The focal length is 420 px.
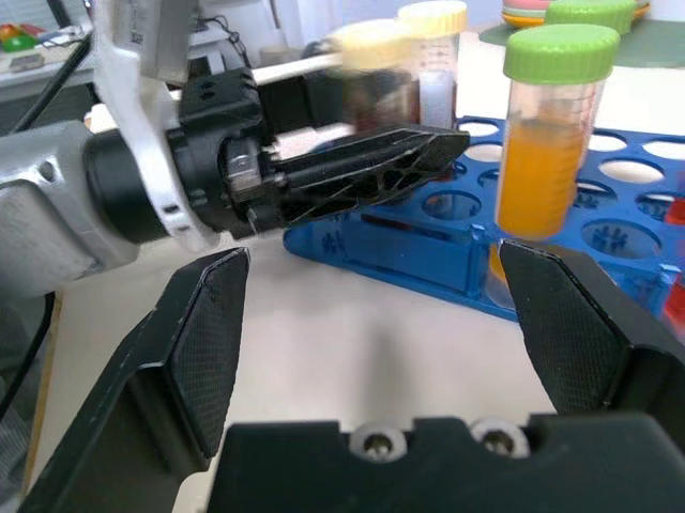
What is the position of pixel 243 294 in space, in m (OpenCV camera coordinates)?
(-0.022, 0.009, 0.101)

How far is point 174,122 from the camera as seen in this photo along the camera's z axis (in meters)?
0.15

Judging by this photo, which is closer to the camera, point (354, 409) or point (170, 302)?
point (170, 302)

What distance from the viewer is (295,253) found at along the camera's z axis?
248mm

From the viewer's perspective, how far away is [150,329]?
0.07 metres

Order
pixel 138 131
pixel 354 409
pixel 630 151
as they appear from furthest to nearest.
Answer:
pixel 630 151, pixel 354 409, pixel 138 131

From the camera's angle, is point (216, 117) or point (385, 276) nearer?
point (216, 117)

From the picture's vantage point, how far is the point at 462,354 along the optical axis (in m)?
0.18

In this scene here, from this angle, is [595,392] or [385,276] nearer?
[595,392]

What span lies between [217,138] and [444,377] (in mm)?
127

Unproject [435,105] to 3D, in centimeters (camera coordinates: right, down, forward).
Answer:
(5.3, -8.2, 22.9)

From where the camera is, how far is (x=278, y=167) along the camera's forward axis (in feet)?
0.49

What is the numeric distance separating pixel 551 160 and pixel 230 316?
12.6 centimetres

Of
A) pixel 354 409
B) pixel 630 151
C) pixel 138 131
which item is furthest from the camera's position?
pixel 630 151

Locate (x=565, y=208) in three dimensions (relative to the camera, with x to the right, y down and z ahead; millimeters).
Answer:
(92, -19, 168)

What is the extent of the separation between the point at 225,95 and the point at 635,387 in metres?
0.15

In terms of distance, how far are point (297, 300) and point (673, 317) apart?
161 mm

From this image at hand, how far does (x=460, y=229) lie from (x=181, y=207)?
0.11 meters

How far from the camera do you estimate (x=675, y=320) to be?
157 mm

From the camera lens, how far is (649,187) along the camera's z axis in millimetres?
187

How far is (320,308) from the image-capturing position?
213 mm

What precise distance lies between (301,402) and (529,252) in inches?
4.49

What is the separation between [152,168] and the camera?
0.464 ft
